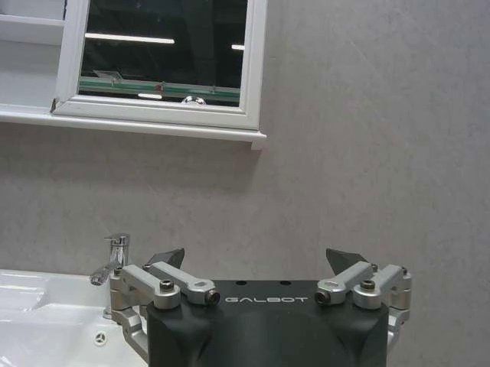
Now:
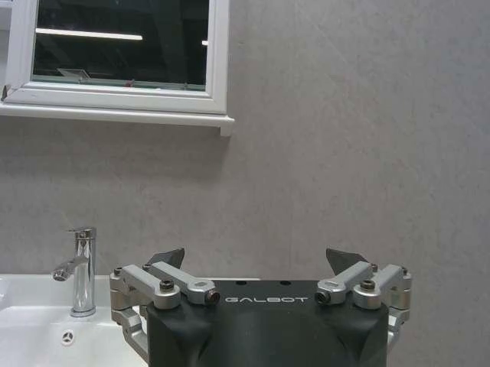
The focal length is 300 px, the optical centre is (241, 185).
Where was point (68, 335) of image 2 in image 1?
[101, 336]
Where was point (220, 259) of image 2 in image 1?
[247, 270]
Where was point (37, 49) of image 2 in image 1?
[83, 61]
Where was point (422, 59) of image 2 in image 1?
[462, 75]
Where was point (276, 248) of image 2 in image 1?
[302, 263]
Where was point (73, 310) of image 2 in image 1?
[105, 312]
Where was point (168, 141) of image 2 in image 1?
[200, 153]
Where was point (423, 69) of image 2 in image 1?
[462, 86]
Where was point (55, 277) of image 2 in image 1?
[92, 282]
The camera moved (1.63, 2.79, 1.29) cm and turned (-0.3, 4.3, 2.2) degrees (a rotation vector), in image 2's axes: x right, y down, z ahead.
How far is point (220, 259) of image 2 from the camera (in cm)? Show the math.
In image 1: (247, 270)
Lens distortion: small
Corrected for the turn = (247, 270) rotated by (0.3, -4.3, -2.2) degrees = (228, 269)
Disparity in y = 269 - 259 = 10 px
Pixels from centre = 269 - 185 = 84 px
Depth = (focal length * move down - pixels from centre * move ahead) / disparity = (300 * 2.79 - 84 * 1.29) / 10 = (837 - 108.36) / 10 = 728.64 / 10 = 72.9 cm
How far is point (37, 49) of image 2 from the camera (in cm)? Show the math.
In image 1: (83, 61)
Lens distortion: small
Corrected for the turn = (83, 61) rotated by (0.3, -4.3, -2.2) degrees = (48, 60)
Disparity in x = 48 - 37 = 11 px
Pixels from centre = 48 - 241 = -193 px
Depth = (focal length * move right - pixels from centre * move ahead) / disparity = (300 * 1.63 - (-193) * 1.29) / 11 = (489 - (-248.97)) / 11 = 737.97 / 11 = 67.1 cm
